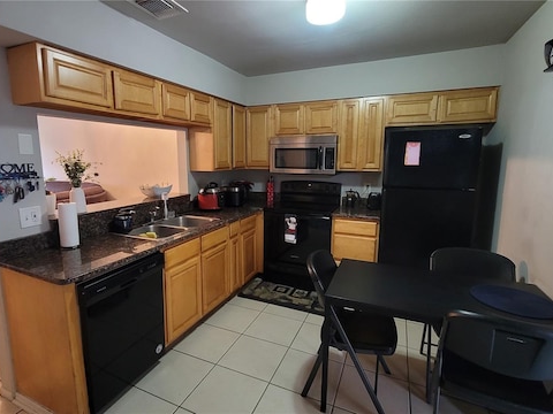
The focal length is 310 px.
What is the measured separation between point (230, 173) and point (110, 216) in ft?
6.35

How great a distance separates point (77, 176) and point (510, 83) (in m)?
3.50

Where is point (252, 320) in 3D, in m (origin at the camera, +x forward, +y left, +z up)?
(2.83, 0.23, -1.05)

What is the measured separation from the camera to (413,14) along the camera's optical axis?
228 cm

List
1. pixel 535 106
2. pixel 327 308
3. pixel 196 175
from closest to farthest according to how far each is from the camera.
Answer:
pixel 327 308, pixel 535 106, pixel 196 175

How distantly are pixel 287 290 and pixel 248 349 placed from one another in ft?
3.74

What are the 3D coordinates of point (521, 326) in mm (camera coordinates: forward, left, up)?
(1270, -923, -454)

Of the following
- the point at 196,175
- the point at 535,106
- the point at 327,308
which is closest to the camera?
the point at 327,308

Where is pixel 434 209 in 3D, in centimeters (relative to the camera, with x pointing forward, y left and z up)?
(289, -139, -3)

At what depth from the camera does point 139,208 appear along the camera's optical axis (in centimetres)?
270

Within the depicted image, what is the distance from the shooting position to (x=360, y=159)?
3415mm

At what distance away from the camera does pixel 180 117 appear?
2676 millimetres

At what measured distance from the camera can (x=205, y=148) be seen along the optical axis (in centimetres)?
324

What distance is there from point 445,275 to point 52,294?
2.22 m

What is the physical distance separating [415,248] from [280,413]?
189 cm

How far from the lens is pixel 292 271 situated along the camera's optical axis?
3518 millimetres

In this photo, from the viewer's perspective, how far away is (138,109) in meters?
2.22

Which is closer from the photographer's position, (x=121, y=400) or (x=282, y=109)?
(x=121, y=400)

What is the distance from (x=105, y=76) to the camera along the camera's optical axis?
6.38ft

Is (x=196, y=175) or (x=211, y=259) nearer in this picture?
(x=211, y=259)

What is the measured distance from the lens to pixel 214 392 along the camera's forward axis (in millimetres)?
1933

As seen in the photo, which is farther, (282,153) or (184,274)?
(282,153)

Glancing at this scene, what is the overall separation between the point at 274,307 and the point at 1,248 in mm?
2263
